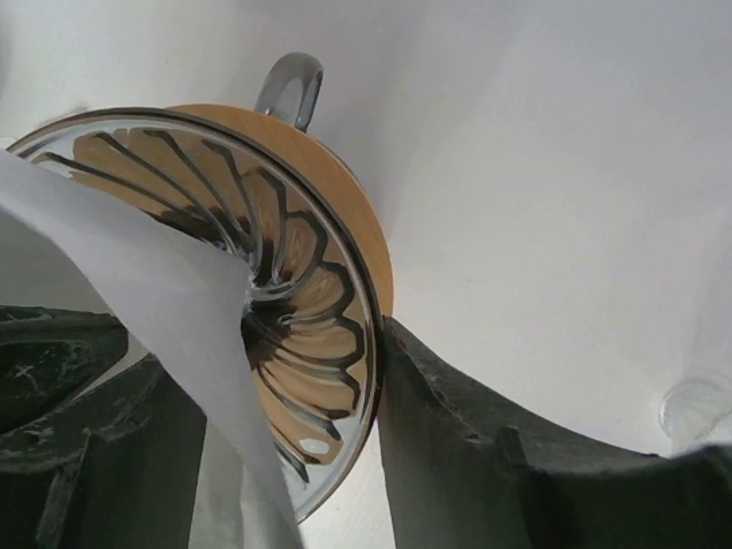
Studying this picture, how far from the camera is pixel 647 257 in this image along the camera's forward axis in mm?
295

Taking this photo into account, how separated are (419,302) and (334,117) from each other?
0.10 m

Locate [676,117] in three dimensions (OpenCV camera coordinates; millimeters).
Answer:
(140, -72, 280)

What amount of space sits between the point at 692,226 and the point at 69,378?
0.28 meters

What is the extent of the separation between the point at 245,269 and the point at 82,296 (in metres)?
0.04

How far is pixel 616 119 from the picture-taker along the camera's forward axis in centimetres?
28.0

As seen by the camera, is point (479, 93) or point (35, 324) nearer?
point (35, 324)

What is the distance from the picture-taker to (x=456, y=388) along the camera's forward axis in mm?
98

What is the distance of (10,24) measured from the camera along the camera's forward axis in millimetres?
262

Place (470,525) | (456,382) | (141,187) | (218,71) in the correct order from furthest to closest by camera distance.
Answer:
(218,71)
(141,187)
(456,382)
(470,525)

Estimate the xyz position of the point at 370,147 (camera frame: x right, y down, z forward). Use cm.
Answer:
(0.1, -6.1, 28.0)

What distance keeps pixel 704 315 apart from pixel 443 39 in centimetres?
18.3

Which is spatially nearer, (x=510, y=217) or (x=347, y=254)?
(x=347, y=254)

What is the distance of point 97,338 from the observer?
0.412ft

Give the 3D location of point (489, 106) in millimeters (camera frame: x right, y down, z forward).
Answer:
(56, -78, 277)

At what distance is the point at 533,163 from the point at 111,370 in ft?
0.71

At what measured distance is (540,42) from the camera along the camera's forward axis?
27.2 cm

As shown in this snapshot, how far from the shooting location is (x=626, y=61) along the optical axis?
0.900ft

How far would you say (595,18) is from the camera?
0.27 m

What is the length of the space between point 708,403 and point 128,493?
313mm

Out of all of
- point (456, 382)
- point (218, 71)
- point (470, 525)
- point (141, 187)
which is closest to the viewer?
point (470, 525)

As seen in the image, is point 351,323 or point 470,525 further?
point 351,323

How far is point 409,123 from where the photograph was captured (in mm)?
278
